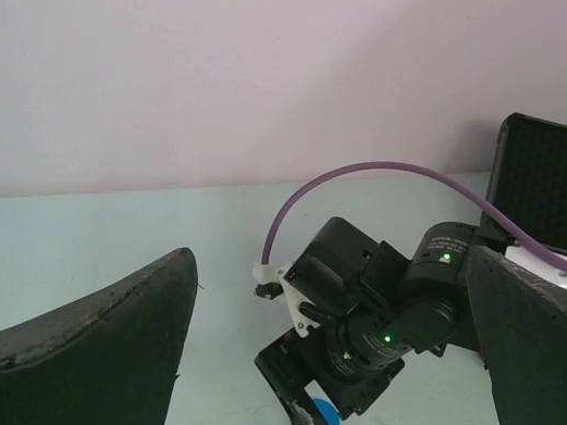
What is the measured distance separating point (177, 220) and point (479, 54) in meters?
0.550

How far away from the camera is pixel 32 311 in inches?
23.53

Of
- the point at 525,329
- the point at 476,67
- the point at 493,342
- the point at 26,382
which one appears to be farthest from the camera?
the point at 476,67

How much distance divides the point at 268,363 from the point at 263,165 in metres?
0.433

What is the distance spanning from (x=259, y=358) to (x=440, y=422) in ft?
0.813

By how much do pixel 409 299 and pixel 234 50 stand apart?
18.75 inches

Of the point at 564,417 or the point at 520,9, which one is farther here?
the point at 520,9

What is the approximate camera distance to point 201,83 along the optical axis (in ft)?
2.229

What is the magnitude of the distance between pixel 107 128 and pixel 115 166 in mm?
69

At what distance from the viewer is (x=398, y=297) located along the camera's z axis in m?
0.314

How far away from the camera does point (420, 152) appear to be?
2.788ft

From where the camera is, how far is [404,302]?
30.8cm

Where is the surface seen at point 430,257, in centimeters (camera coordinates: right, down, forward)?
(10.0, 3.0, 30.9)

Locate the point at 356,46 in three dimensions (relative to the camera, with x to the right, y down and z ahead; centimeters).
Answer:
(10.9, -24.8, 68.2)

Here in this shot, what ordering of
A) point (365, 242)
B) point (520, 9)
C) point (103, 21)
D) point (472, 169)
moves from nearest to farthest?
1. point (365, 242)
2. point (103, 21)
3. point (520, 9)
4. point (472, 169)

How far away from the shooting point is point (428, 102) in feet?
2.545

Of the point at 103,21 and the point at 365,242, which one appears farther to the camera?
the point at 103,21

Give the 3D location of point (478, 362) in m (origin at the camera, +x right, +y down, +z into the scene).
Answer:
(0.252, 0.195, 0.584)

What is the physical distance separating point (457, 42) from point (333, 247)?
20.69 inches

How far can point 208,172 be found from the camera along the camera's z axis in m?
0.789

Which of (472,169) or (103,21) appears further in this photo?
(472,169)

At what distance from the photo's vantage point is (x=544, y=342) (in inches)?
3.50

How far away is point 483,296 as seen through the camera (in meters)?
0.126
